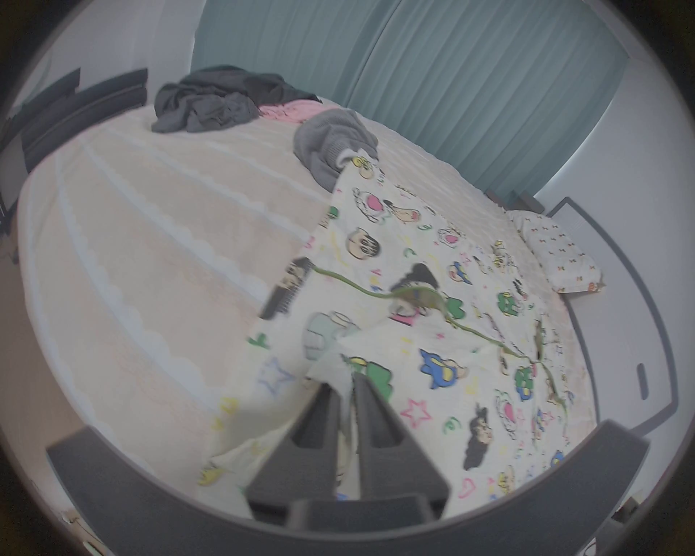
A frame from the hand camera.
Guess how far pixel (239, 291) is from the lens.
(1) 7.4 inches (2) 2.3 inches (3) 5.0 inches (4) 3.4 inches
3
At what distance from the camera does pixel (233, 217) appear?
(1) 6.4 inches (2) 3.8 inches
1
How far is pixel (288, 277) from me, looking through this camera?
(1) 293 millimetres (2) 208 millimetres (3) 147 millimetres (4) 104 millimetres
3
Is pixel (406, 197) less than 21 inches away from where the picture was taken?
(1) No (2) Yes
2
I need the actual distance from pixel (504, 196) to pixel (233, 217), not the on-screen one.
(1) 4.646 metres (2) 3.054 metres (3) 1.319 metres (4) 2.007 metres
4
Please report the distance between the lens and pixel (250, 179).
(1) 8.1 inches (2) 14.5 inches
1
